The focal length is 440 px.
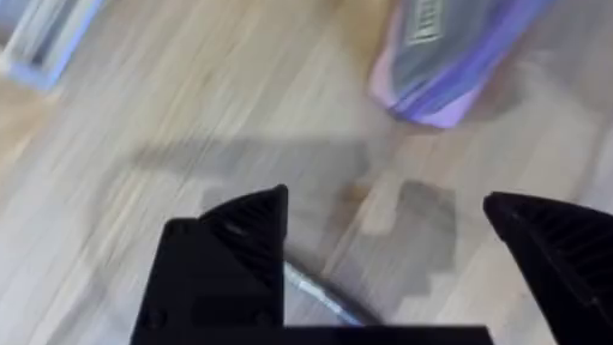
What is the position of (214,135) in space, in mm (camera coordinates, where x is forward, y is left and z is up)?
(321, 69, 27)

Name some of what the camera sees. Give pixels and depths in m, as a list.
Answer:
- small grey sewn tag (430,11): 0.289 m
- pen (322,295): 0.321 m
- purple bag (472,32): 0.267 m

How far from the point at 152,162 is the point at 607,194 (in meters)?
0.35

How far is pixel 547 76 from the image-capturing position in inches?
13.76

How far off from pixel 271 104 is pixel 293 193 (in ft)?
0.22

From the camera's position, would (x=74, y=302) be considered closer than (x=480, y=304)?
Yes

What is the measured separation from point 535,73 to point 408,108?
12.5 centimetres

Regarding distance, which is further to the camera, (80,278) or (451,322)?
(451,322)

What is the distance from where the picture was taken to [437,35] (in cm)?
28.3

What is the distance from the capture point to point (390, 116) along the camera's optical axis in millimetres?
335

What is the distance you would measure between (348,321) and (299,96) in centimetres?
17.1

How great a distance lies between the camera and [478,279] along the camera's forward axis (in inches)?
13.14

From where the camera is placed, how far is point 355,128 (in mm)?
331

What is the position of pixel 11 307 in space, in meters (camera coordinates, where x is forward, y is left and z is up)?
(0.301, 0.209, -0.096)

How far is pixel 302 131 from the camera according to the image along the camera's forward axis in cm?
32.7

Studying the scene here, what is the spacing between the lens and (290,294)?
12.54 inches

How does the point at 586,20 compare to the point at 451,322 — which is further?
the point at 586,20

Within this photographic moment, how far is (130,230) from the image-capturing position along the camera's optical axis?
1.020ft
